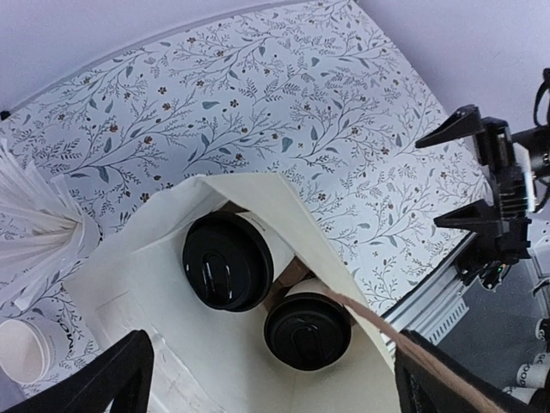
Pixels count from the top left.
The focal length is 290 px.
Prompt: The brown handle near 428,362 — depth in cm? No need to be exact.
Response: That's 7 centimeters.

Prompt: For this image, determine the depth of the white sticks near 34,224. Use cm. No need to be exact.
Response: The camera is 29 centimeters from the white sticks near 34,224.

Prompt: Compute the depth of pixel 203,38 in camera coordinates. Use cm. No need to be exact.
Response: Estimated at 55 centimeters.

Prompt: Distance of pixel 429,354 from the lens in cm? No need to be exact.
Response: 7 centimeters.

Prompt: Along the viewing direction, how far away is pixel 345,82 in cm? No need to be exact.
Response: The depth is 59 centimeters.

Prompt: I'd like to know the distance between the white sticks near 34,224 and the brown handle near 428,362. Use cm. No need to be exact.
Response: 41 centimeters or so.

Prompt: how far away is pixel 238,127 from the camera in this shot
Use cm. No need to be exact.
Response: 51 centimeters or so.

